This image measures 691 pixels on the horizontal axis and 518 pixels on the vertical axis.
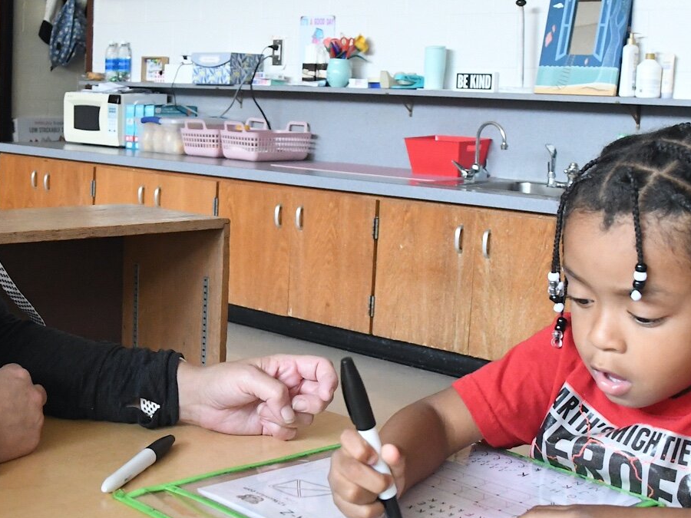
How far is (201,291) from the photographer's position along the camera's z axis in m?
2.55

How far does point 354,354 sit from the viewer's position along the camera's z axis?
4.52 meters

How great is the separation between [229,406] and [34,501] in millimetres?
275

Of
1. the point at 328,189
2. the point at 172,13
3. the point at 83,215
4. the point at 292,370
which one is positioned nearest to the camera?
the point at 292,370

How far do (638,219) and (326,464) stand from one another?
41 centimetres

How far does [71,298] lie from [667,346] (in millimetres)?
1835

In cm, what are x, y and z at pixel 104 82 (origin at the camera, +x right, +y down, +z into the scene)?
(-134, -98, 586)

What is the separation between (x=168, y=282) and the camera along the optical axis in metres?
2.64

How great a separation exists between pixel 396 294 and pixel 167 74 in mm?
2125

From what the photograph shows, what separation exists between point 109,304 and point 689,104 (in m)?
2.17

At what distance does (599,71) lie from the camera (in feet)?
13.2

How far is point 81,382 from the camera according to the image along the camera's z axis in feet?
3.80

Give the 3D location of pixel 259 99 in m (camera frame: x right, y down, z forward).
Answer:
(-0.42, -0.78, 5.25)

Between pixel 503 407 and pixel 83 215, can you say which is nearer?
pixel 503 407

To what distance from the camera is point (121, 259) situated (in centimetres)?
277

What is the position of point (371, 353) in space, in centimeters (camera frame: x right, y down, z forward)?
(10, 38, 446)

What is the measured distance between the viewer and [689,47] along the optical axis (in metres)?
3.93

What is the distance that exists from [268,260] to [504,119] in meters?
1.11

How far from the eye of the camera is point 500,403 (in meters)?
1.31

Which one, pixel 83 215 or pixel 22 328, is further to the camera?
pixel 83 215

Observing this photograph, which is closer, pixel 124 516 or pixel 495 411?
pixel 124 516

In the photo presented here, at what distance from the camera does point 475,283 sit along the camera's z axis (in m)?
3.87

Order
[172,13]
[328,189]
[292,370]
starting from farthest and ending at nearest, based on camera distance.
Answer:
[172,13] > [328,189] > [292,370]
